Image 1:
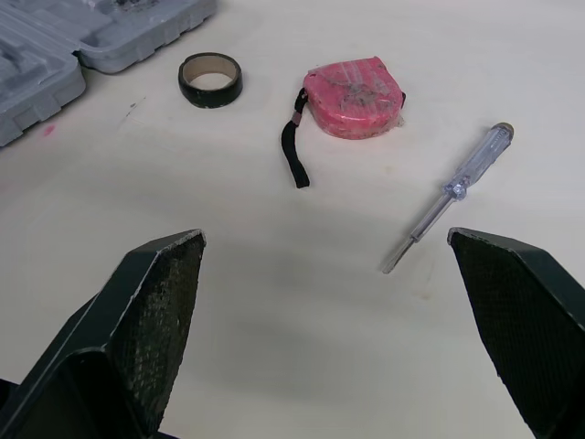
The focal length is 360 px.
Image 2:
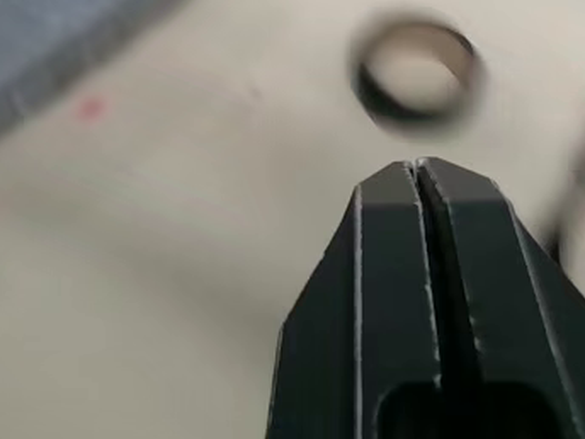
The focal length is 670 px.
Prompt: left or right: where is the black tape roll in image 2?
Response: Right.

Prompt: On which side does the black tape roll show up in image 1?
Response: Left.

